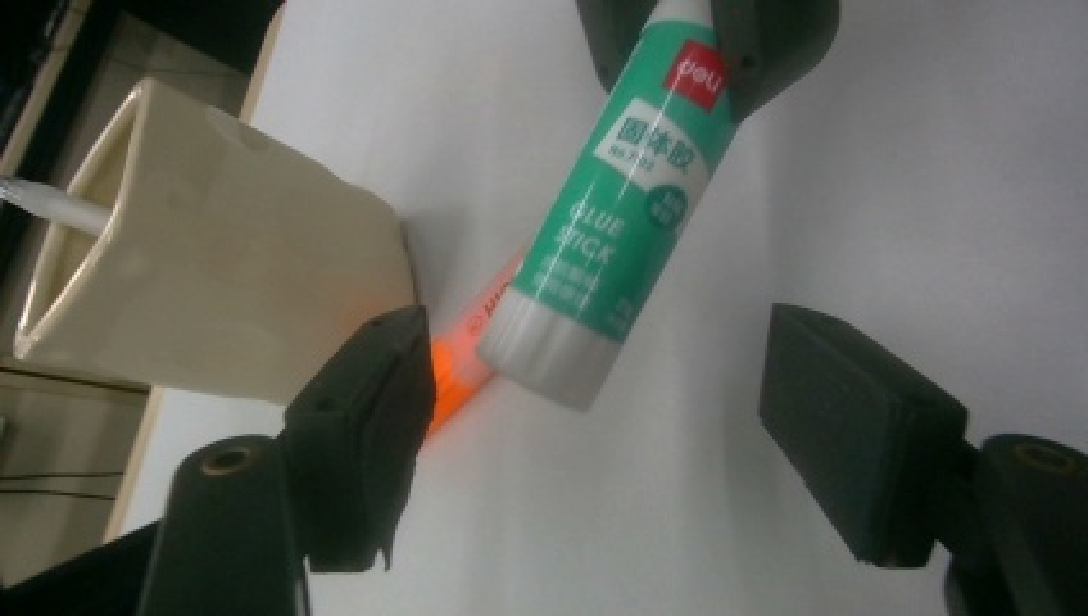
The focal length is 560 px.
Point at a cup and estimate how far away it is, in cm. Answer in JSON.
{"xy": [242, 263], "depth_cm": 17.2}
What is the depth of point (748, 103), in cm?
9.9
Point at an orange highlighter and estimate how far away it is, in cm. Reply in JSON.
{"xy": [463, 373], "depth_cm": 19.0}
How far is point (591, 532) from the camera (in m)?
0.15
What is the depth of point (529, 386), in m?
0.10
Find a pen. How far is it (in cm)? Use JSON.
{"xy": [34, 198], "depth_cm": 19.4}
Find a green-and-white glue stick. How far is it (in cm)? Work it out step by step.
Pixel: (650, 155)
Edges: (572, 170), (682, 227)
Size in the image = sqrt((682 - 572)**2 + (227 - 170)**2) = 124 px
Real size ~ 2.3 cm
Distance = focal length * real size / size in the image = 560 * 2.3 / 124 = 10.4 cm
